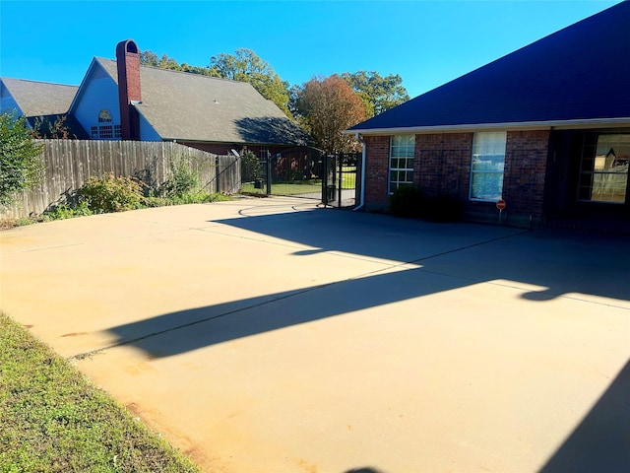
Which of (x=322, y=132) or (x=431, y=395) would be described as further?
(x=322, y=132)

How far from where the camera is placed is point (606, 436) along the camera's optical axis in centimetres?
297

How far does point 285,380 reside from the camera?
3711 millimetres

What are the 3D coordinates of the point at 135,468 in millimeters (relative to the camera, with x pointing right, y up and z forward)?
(-984, -1269, 2551)

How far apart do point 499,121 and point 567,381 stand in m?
9.10

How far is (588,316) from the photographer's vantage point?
5.19 meters

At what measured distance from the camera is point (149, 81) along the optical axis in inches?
1093

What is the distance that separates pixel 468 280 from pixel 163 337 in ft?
14.0

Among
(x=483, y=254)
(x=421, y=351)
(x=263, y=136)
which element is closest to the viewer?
(x=421, y=351)

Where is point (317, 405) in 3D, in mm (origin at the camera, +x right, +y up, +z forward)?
(18, -1214, 3350)

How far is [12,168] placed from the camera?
453 inches

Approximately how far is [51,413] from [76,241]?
7220 mm

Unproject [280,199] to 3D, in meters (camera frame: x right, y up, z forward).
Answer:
(-1.45, 1.53, 19.30)

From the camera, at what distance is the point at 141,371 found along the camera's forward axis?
3832mm

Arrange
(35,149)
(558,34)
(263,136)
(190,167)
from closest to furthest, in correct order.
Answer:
(35,149) < (558,34) < (190,167) < (263,136)

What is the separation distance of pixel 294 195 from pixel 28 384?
17.9 meters

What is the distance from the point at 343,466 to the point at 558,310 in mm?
3800

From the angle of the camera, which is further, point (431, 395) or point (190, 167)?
point (190, 167)

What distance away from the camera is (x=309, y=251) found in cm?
866

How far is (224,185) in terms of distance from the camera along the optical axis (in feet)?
67.0

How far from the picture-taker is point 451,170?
13.0 meters

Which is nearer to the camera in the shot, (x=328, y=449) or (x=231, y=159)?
(x=328, y=449)

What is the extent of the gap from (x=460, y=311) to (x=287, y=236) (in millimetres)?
5465
